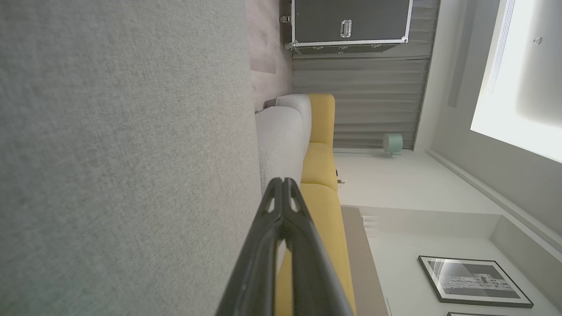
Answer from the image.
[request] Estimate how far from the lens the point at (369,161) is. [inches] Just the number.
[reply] 122.6
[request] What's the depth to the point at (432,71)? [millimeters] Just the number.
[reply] 3095
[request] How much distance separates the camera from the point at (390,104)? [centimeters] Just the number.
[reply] 338.2
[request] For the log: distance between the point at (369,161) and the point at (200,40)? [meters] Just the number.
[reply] 3.226
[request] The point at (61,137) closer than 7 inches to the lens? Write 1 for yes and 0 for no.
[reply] 1
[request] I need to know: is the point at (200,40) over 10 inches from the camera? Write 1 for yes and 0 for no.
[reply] 0
